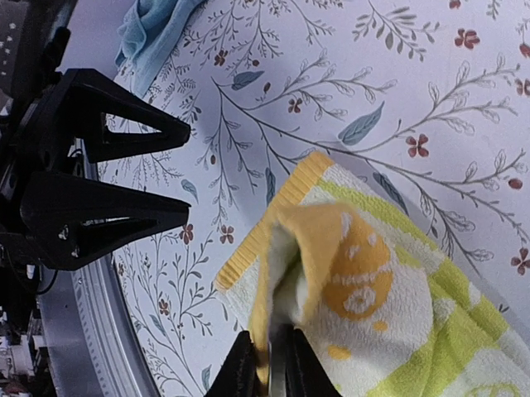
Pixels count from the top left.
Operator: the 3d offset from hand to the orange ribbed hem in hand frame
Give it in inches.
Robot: The fingertips need to go 0.9 inches right, 1.5 inches up and 3.1 inches forward.
